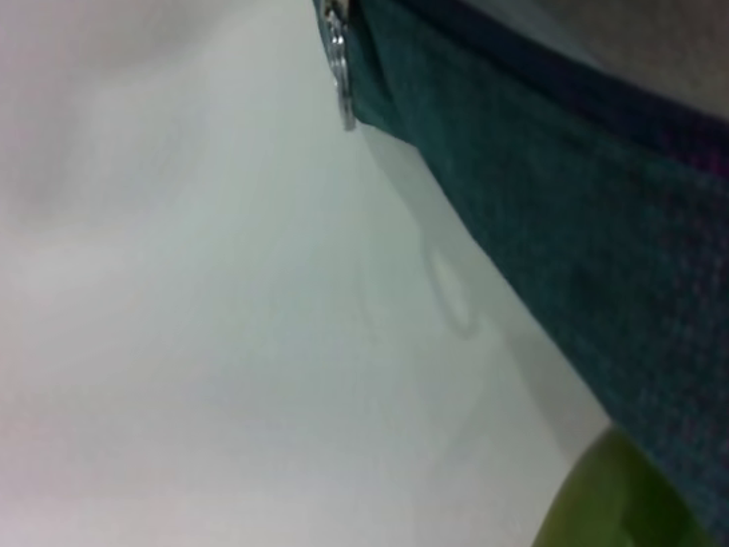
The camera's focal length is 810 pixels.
the spot at (121, 82) further than 0.11 m from cam
Reply YES or NO.

YES

the spot at (392, 321) further than 0.09 m from cam
Reply YES or NO.

YES

the spot at (175, 314) further than 0.1 m from cam
Reply YES or NO.

YES

the spot at (234, 7) further than 0.2 m from cam
Reply YES or NO.

YES

the spot at (63, 126) further than 0.3 m from cam
Reply YES or NO.

NO

the spot at (407, 238) further than 0.12 m from cam
Reply YES or NO.

YES

What is the distance between the camera and the spot at (6, 121) in m? Round it. Tell me briefly.

The z-distance from the camera to the spot at (6, 121) is 0.25 m.

